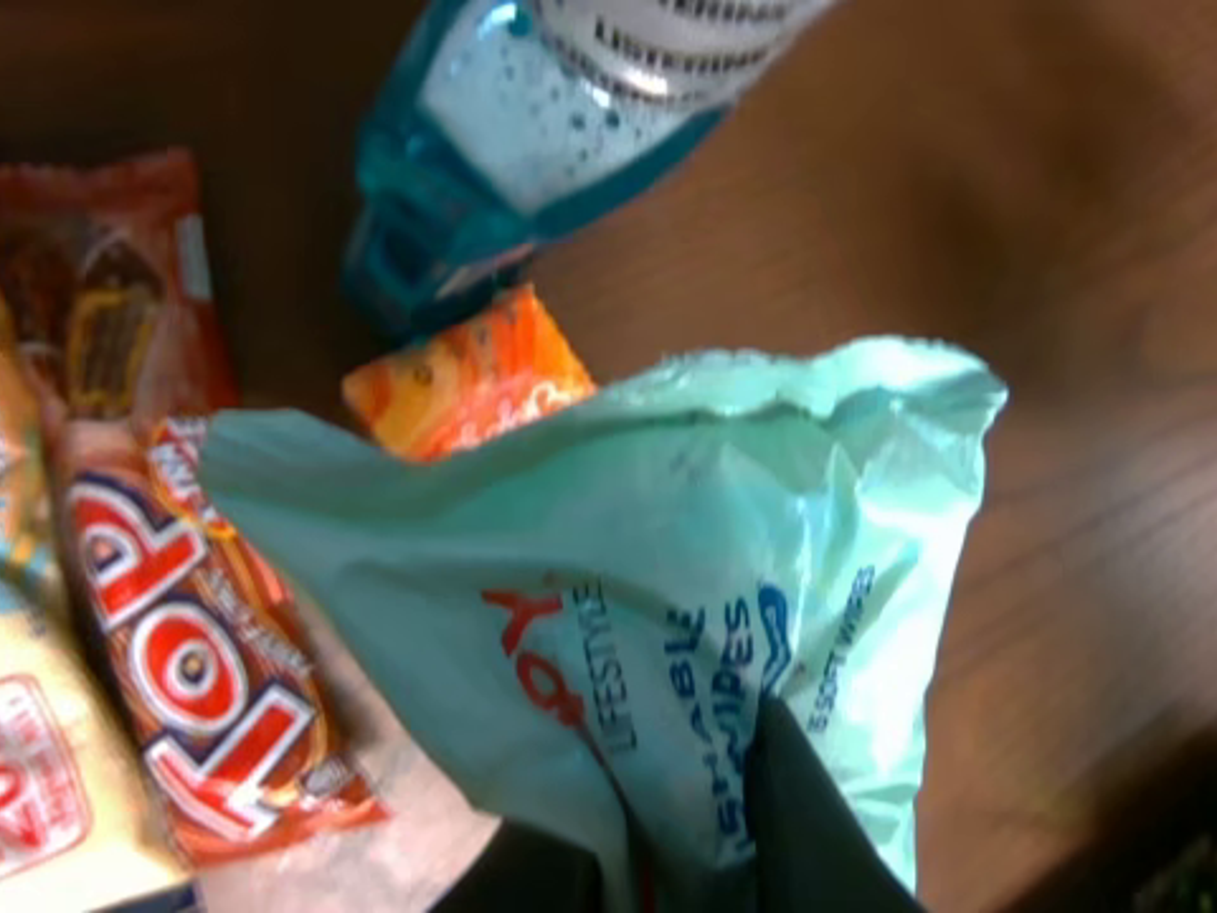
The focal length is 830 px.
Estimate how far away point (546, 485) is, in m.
0.083
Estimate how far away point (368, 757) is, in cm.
22.6
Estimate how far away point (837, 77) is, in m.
0.275
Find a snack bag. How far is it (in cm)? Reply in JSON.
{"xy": [92, 232], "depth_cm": 18.0}
